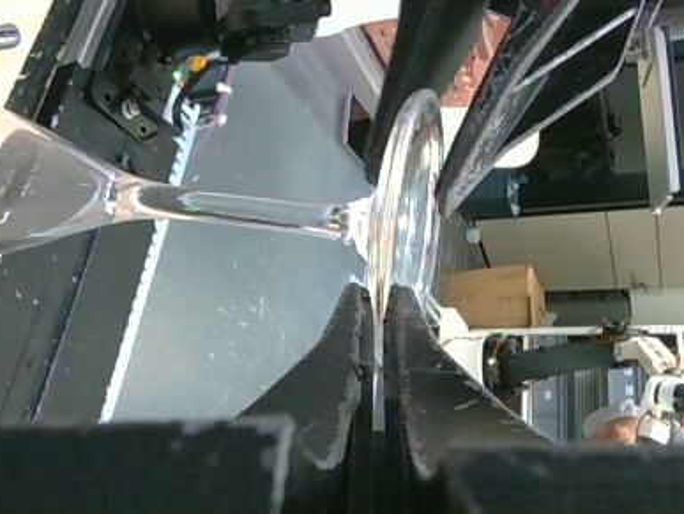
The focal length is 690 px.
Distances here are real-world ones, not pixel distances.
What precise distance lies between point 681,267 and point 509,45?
4.598m

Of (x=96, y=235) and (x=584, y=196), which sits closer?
(x=96, y=235)

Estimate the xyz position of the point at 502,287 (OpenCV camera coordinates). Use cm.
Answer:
(93.9, 17.4, 400.3)

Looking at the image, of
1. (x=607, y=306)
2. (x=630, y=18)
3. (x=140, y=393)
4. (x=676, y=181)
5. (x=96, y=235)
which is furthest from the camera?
(x=607, y=306)

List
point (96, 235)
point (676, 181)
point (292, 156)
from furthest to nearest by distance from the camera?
point (676, 181), point (292, 156), point (96, 235)

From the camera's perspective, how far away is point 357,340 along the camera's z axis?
0.361 feet

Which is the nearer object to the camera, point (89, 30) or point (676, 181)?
point (89, 30)

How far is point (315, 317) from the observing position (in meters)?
0.775

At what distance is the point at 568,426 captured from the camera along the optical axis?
367.8 centimetres

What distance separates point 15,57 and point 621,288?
4.588 m

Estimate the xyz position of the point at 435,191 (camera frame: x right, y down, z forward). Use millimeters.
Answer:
(24, -17, 173)

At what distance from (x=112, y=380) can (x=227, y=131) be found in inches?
9.91

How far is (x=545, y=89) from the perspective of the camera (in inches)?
7.63

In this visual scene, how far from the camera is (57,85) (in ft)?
1.519

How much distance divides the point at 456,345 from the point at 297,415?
1.062 m

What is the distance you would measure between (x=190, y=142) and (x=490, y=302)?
11.680ft

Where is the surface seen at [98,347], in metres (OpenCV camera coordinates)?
(-0.165, 0.060, 0.480)

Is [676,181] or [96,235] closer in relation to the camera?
[96,235]

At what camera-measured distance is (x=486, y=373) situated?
3.653 feet

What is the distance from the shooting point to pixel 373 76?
0.974 meters

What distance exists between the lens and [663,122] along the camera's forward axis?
2.694 ft

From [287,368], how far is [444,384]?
0.635 metres

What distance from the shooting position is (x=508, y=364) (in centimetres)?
111.1
